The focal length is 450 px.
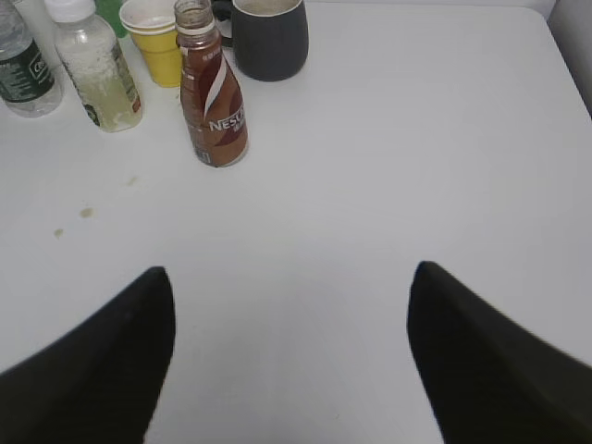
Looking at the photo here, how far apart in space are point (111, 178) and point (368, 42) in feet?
1.134

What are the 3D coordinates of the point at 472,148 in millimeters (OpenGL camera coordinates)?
(176, 57, -460)

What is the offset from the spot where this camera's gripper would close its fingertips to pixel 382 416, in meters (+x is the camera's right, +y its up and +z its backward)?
(0.060, -0.121, -0.195)

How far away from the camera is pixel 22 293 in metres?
0.377

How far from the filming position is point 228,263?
0.389 m

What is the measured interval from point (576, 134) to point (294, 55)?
1.010 ft

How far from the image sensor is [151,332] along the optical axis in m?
0.103

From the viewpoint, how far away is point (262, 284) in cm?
37.7

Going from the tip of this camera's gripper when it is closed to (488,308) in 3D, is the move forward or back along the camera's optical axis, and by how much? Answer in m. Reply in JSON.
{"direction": "back", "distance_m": 0.027}

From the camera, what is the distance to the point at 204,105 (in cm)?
39.6

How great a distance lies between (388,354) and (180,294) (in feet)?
0.561

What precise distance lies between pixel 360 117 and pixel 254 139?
0.117 meters

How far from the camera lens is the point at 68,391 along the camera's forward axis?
2.68 inches

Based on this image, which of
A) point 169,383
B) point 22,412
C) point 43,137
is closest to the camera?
point 22,412

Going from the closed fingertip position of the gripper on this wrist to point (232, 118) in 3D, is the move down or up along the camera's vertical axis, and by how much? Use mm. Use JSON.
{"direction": "up", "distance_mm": 104}

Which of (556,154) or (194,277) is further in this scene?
(556,154)

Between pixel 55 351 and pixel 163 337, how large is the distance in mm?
33

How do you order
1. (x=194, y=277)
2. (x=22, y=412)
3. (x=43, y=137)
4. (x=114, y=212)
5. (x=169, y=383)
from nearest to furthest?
(x=22, y=412) < (x=169, y=383) < (x=194, y=277) < (x=114, y=212) < (x=43, y=137)

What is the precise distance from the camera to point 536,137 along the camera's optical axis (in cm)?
46.7

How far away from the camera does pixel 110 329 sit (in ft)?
0.284

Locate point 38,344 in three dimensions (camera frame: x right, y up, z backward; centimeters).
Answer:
(-19.9, -10.7, -35.1)

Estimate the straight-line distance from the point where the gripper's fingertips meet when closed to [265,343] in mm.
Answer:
242

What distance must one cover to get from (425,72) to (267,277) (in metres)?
0.315

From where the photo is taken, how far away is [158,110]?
0.507m

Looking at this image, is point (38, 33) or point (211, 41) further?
point (38, 33)

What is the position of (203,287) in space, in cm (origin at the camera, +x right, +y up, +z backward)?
(-7.8, -6.8, -37.7)

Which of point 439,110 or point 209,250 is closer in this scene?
point 209,250
